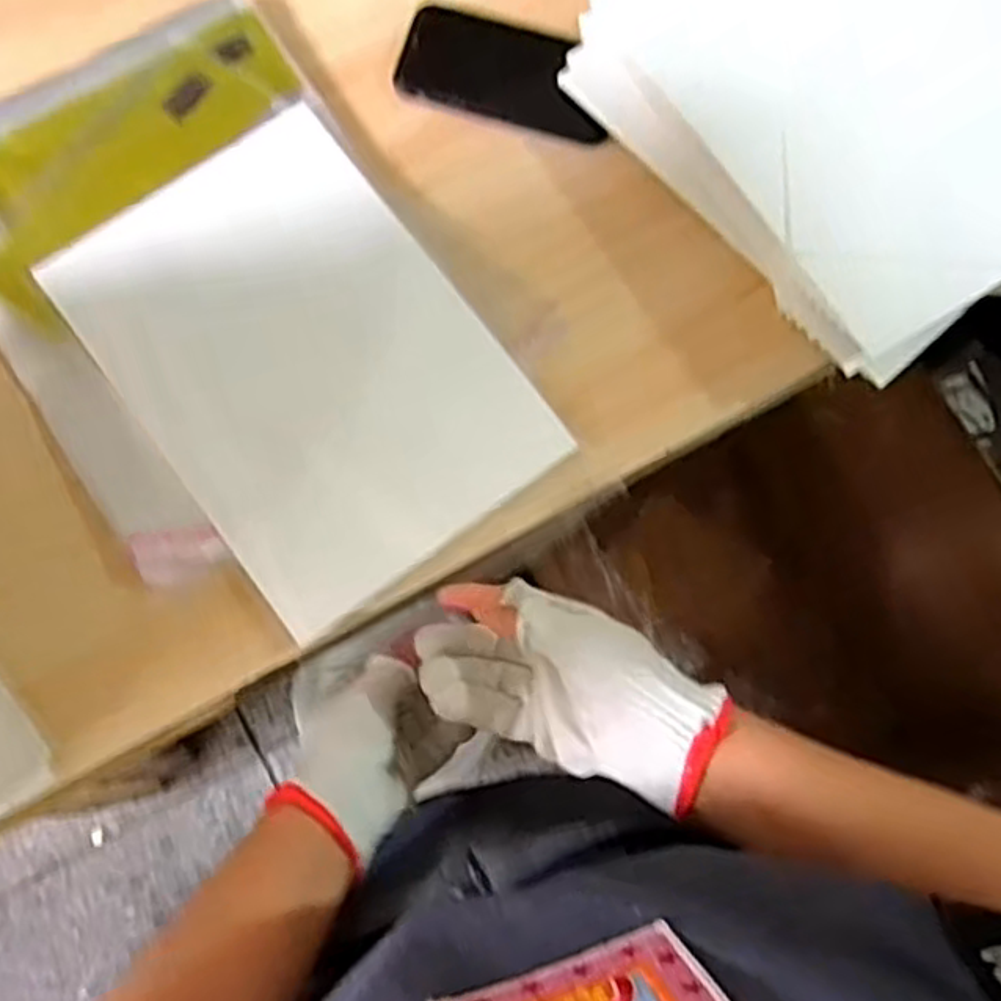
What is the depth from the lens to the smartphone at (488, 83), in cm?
64.1
